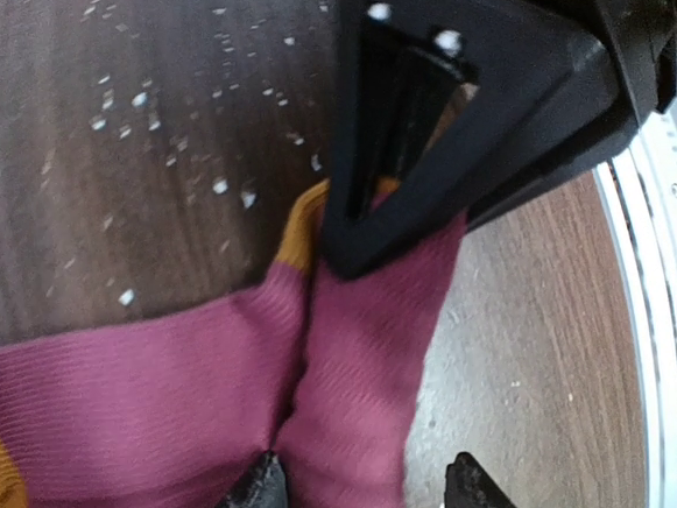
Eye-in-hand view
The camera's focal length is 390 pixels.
- what depth is the spot at (209, 388) at
- 9.4 cm.
- Which is further into the scene, the spot at (91, 155) or the spot at (467, 414)?
- The spot at (467, 414).
- 10 cm — is the spot at (469, 141) closer than that to the camera? Write 1 for yes and 0 for no.
- 1
- Could you estimate how much farther the spot at (647, 147) is from the camera than the spot at (128, 44)?
- 7.2 cm.
- Guess how far the spot at (267, 265) is from the lens.
- 11.1 cm.
